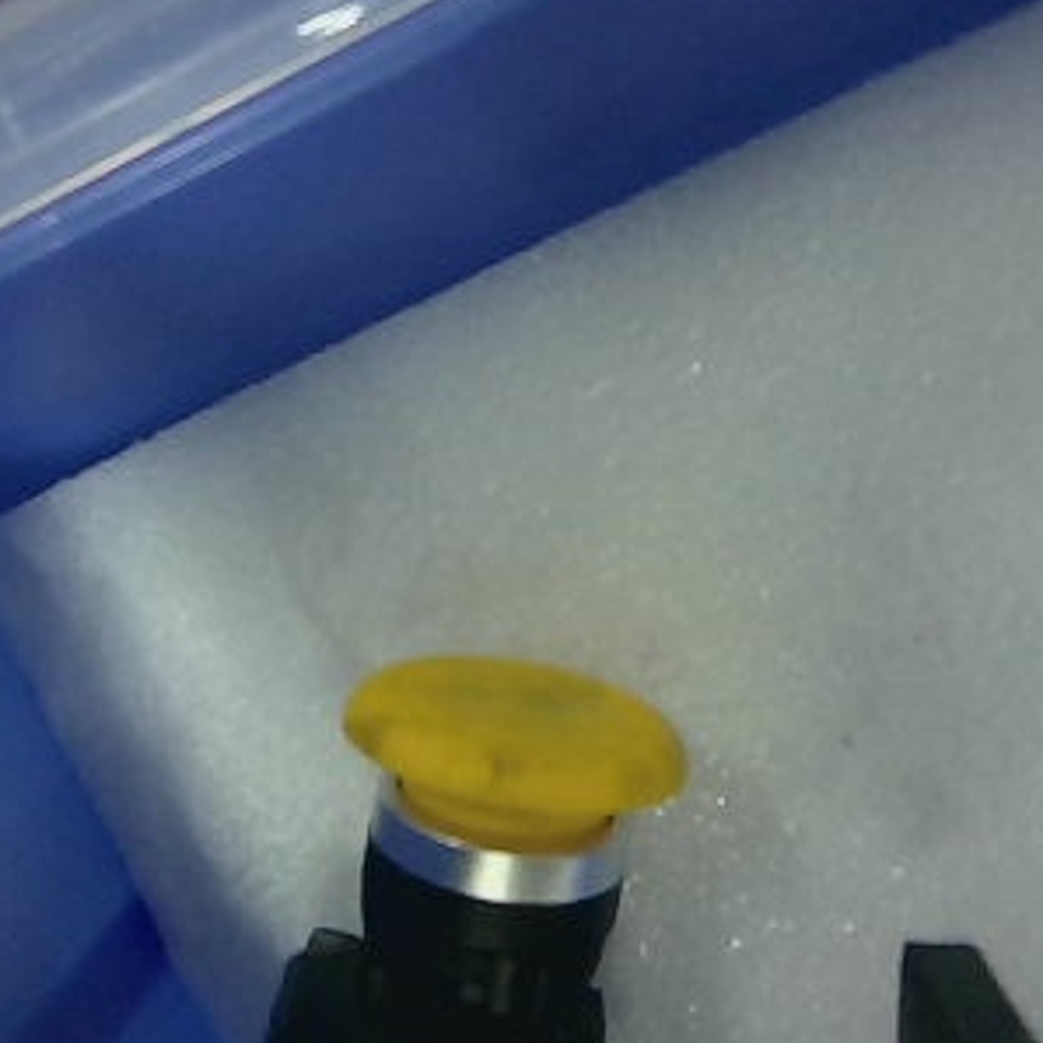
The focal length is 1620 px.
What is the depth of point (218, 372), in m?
0.198
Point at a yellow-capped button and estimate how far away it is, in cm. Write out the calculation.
Pixel: (519, 757)
Edge pixels: (349, 732), (685, 780)
Apparent span = √((685 − 349)² + (780 − 732)²) = 339 px
True span ≈ 3.9 cm
Distance from the camera = focal length × true span / apparent span = 1620 × 3.9 / 339 = 18.6 cm
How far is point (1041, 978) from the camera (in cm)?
19.7
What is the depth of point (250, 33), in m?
0.160
